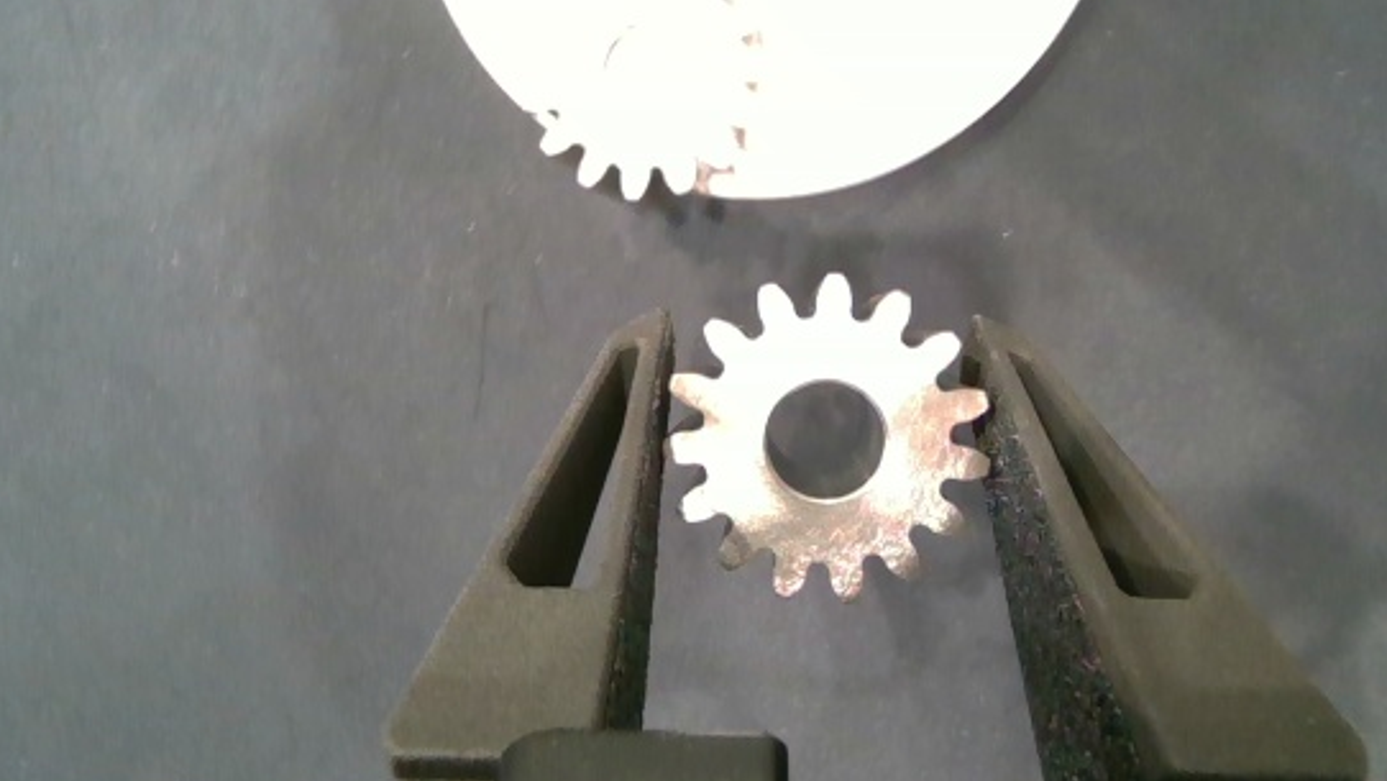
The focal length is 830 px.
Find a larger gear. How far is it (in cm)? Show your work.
Location: (825, 346)
Opposite edges: (829, 275), (829, 577)
Apparent size = 577 − 275 = 302 px
Physical size ≈ 3.9 cm
Depth = focal length × physical size ÷ apparent size = 830 × 3.9 ÷ 302 = 10.7 cm
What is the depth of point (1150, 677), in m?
0.068
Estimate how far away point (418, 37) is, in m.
0.175
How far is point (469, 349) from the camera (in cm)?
18.1
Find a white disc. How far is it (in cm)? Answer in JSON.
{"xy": [904, 21], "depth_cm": 16.4}
